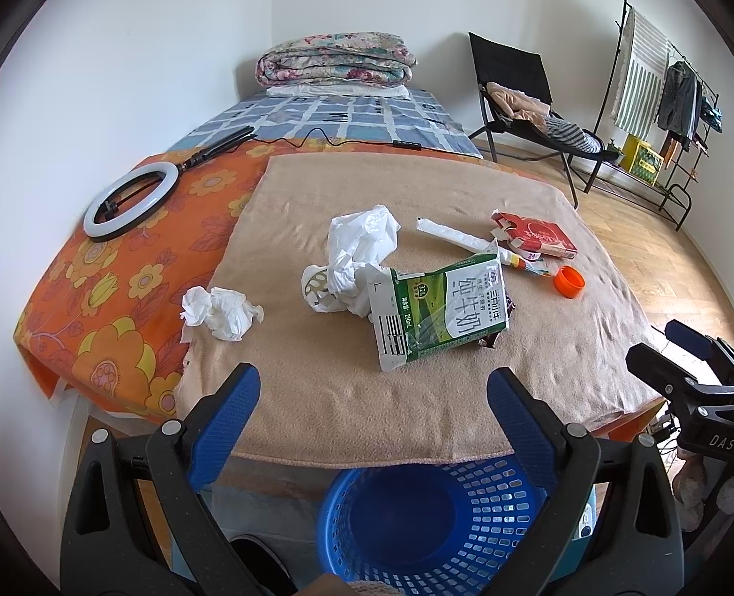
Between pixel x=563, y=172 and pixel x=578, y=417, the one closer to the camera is pixel x=578, y=417.
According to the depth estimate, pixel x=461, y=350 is 0.28 m from the camera.
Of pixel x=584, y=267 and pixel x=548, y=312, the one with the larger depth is pixel x=584, y=267.
